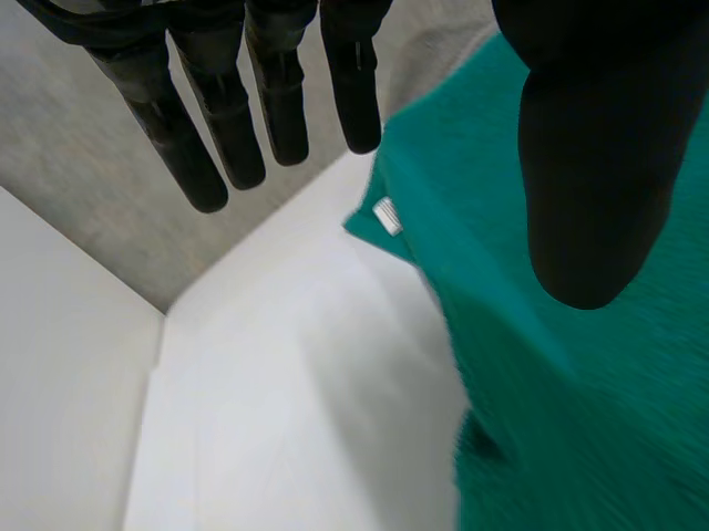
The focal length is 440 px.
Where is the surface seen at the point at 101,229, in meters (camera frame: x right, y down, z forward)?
(-0.344, -0.054, 0.584)

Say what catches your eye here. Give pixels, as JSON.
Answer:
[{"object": "small white label", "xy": [387, 216]}]

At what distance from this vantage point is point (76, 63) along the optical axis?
1.667ft

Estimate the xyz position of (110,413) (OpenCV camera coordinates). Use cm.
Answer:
(-21.8, 12.8, 38.3)

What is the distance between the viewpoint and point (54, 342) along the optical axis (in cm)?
40.0

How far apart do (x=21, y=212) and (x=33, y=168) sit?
57mm

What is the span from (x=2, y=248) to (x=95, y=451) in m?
0.264

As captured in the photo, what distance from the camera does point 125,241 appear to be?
0.599 m

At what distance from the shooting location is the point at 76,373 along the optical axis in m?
0.390

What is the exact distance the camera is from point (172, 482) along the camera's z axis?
0.298m

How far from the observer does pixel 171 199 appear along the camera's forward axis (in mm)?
598

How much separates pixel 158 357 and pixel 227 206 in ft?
0.780

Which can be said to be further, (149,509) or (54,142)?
(54,142)

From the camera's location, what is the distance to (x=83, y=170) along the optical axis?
55.2 cm

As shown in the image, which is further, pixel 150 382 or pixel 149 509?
pixel 150 382

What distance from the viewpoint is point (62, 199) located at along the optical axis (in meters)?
0.556

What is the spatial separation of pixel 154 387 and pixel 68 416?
0.096m
